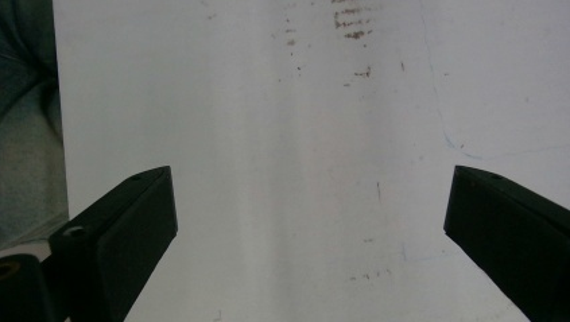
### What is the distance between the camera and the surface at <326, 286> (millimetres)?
Roughly 227 millimetres

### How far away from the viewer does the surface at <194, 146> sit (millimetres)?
Roughly 229 millimetres

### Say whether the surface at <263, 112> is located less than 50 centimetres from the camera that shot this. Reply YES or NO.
YES

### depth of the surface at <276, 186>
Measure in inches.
Roughly 9.1 inches

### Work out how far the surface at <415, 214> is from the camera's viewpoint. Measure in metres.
Roughly 0.236 metres

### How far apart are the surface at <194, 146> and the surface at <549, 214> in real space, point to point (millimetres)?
Roughly 210 millimetres

